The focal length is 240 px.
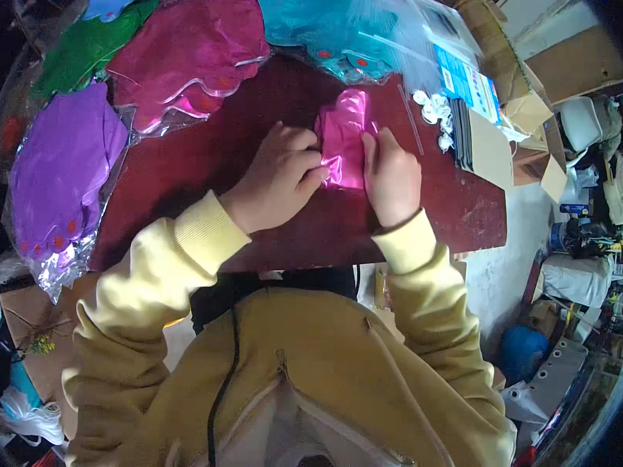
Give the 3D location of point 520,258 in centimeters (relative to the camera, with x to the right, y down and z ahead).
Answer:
(151.1, 18.4, 122.2)

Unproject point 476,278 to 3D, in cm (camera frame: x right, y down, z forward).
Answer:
(94.5, 25.6, 111.2)

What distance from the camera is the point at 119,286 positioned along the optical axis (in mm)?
155

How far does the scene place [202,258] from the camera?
0.195m

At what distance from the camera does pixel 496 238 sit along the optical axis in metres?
0.362

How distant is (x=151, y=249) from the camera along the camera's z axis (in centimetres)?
17.2

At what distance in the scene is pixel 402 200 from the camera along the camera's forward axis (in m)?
0.240

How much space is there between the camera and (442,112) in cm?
30.7

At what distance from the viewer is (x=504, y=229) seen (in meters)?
0.373

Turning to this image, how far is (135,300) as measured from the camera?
0.522ft

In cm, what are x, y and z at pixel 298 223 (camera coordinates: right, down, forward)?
(-1.6, -1.3, 30.3)

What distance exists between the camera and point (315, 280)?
320 millimetres

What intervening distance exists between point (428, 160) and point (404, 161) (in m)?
0.122
